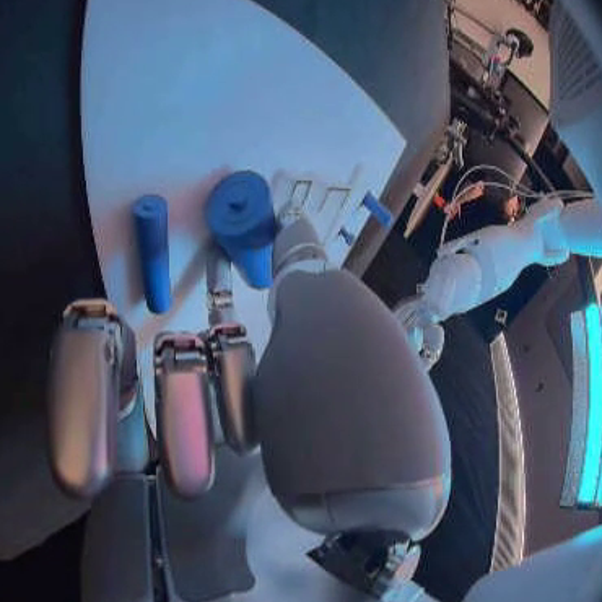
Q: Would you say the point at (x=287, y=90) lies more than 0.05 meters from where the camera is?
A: yes
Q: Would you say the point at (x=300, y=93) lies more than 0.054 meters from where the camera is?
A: yes
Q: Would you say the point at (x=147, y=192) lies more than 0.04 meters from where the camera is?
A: yes
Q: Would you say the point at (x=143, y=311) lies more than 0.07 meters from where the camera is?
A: yes
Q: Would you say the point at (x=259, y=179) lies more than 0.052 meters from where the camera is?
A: yes
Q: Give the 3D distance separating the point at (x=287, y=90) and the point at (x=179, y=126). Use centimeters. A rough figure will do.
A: approximately 6 centimeters
